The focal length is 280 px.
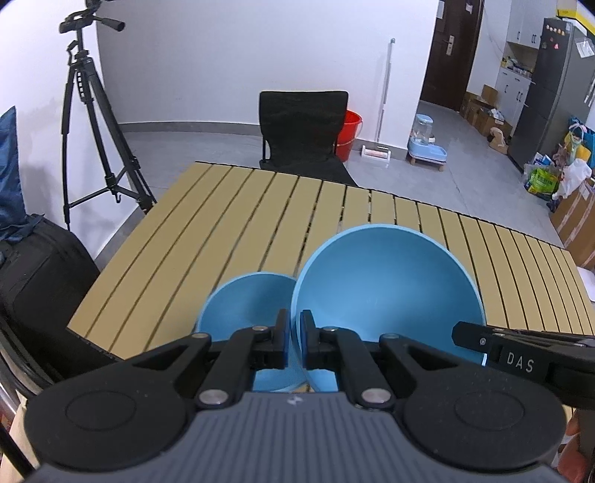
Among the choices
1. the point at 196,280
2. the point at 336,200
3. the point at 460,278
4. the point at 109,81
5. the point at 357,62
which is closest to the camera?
the point at 460,278

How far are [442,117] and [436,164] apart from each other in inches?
66.56

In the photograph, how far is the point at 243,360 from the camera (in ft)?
0.258

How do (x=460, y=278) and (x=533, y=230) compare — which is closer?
(x=460, y=278)

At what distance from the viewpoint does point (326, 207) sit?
593 mm

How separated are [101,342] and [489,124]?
152.41 inches

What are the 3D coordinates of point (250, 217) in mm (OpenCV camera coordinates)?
(-93, -63, 557)

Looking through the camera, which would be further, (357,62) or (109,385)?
(357,62)

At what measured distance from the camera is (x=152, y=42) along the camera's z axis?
146.1 centimetres

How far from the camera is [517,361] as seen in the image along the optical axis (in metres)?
0.103

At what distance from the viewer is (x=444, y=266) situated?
0.663ft

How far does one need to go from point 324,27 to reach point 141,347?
1808 millimetres

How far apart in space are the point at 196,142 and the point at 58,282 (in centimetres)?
172.9

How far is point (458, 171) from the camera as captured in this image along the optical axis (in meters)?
1.861

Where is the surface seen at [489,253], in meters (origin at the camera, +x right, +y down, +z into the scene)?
(0.442, 0.010, 0.528)

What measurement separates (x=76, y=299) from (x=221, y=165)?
19.69 inches

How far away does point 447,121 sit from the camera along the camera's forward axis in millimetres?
2783

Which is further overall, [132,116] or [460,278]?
[132,116]

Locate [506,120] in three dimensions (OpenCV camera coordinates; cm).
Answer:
(272.6, -166.6, 256.0)

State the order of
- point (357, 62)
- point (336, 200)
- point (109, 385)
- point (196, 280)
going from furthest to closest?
1. point (357, 62)
2. point (336, 200)
3. point (196, 280)
4. point (109, 385)

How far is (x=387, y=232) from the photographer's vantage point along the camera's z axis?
0.684 ft

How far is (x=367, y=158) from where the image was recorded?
1.799 m

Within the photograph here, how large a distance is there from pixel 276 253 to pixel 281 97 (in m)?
0.715
